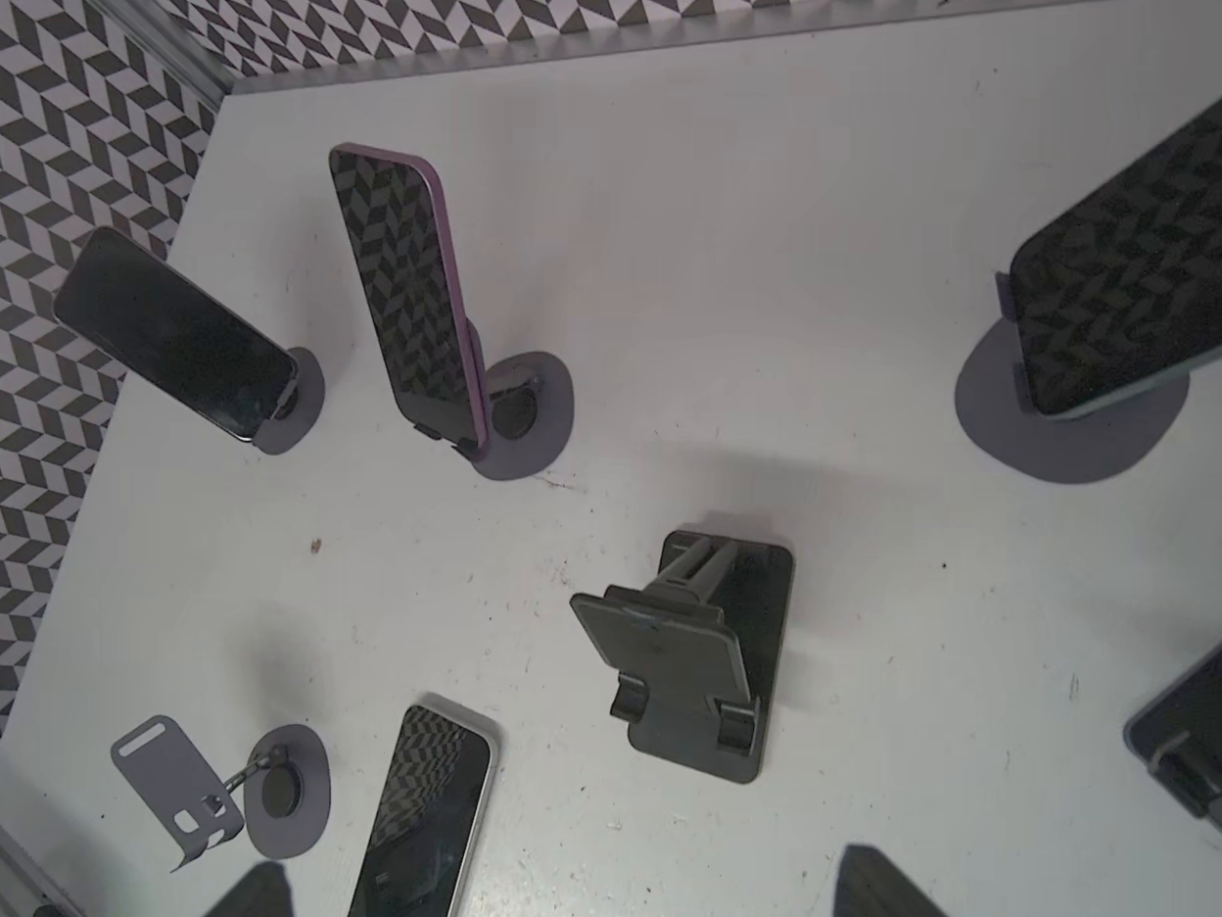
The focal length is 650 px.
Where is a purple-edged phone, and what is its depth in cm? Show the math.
Location: (392, 200)
Opposite edges: (377, 149), (462, 453)
Apparent span = √((462 - 377)² + (453 - 149)²) = 316 px
Real span ≈ 15.4 cm
Distance from the camera = focal length · real span / apparent span = 650 · 15.4 / 316 = 31.7 cm
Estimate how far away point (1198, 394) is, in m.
0.28
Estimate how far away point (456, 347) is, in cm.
33.0
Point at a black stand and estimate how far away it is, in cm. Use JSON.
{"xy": [685, 637], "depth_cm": 24.6}
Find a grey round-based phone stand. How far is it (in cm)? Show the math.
Location: (288, 425)
Opposite edges: (275, 455), (313, 354)
Apparent span = √((313 - 275)² + (455 - 354)²) = 108 px
Real span ≈ 8.5 cm
Distance from the camera = focal length · real span / apparent span = 650 · 8.5 / 108 = 51.2 cm
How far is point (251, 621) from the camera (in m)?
0.51
